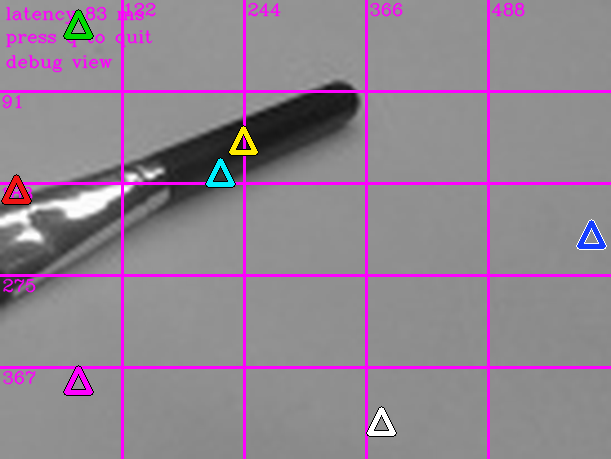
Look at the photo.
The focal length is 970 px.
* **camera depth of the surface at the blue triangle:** 10.6 in
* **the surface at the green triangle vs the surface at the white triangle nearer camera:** the surface at the white triangle
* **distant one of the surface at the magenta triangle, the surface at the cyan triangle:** the surface at the cyan triangle
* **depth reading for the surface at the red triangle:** 8.3 in
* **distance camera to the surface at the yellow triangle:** 9.2 in
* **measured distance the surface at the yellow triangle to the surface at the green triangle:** 2.6 in
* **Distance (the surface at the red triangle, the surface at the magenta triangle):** 2.0 in
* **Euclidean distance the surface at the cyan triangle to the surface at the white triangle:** 2.7 in
